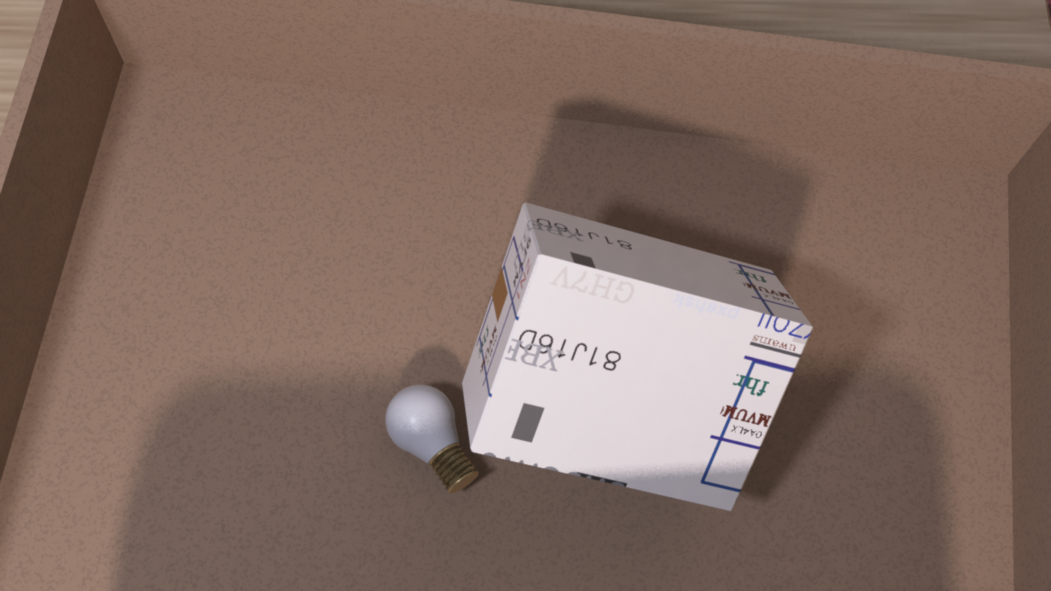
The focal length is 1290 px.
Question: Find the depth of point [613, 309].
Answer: Roughly 0.425 meters

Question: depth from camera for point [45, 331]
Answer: Roughly 0.517 meters

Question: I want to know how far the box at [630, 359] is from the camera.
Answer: Roughly 0.433 meters

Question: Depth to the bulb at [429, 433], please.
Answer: Roughly 0.481 meters

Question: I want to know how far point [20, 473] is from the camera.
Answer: Roughly 0.495 meters

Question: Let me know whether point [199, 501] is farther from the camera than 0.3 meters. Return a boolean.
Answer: True

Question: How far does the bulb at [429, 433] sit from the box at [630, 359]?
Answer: Roughly 0.091 meters

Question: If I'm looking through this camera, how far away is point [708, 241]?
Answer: Roughly 0.540 meters

